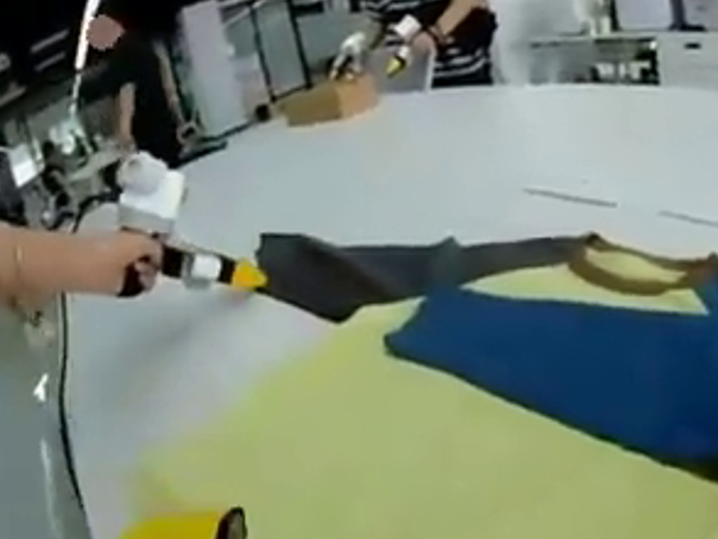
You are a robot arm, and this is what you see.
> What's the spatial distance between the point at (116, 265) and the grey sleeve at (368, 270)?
258 mm
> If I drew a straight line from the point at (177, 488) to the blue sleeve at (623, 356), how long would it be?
323 mm
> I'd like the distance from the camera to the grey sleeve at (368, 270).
516 mm
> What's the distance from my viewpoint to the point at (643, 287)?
352 mm
